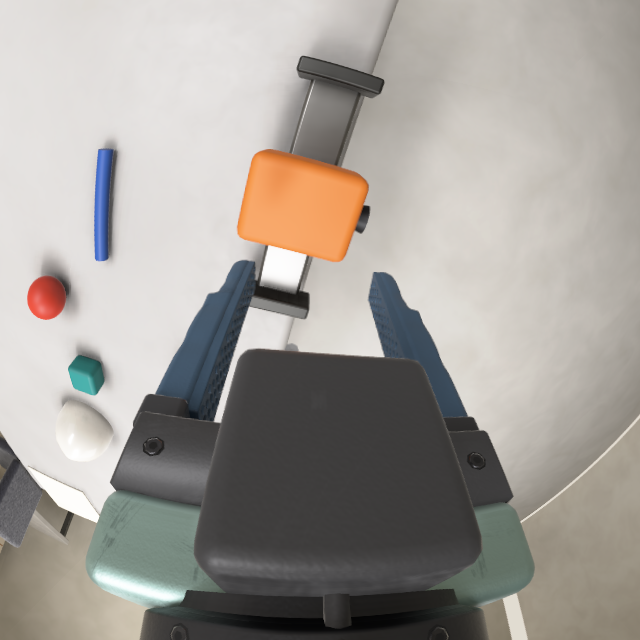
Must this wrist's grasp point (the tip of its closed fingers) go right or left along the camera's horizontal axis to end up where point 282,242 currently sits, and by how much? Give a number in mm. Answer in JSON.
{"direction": "left", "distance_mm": 24}

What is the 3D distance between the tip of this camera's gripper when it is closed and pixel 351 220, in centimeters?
7.5

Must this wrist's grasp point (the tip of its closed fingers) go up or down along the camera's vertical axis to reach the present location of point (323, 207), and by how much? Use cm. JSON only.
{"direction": "up", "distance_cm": 5.7}

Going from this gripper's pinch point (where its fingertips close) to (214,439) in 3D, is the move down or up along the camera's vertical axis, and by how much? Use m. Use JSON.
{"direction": "down", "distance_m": 0.045}

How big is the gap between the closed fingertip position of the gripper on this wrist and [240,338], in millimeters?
250

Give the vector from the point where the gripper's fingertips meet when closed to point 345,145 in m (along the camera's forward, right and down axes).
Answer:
(0.111, 0.028, -0.148)

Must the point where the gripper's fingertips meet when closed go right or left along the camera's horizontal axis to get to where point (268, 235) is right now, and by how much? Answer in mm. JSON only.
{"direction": "left", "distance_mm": 33}

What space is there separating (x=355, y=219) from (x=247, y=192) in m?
0.078

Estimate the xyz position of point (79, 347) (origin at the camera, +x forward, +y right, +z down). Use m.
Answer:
(0.401, -0.375, 0.043)

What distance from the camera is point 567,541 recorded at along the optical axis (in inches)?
91.25

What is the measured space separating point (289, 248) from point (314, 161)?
68 millimetres

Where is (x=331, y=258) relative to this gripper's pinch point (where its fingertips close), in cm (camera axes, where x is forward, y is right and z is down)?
(6.7, 1.2, -2.4)

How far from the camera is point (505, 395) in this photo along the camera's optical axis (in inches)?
63.44

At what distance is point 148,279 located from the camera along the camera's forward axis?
345mm

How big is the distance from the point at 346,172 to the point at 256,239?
0.263 ft

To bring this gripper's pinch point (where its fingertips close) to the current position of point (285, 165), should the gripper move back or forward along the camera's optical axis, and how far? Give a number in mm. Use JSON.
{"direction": "forward", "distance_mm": 28}

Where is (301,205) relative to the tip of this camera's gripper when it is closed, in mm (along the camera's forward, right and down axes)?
(44, -9, -58)

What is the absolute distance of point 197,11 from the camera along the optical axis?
0.188 m

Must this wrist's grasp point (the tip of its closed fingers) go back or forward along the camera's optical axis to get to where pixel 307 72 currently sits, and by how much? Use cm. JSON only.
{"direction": "forward", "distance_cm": 2.9}

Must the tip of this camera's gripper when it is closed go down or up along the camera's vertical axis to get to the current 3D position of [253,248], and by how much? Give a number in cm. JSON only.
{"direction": "up", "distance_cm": 5.5}
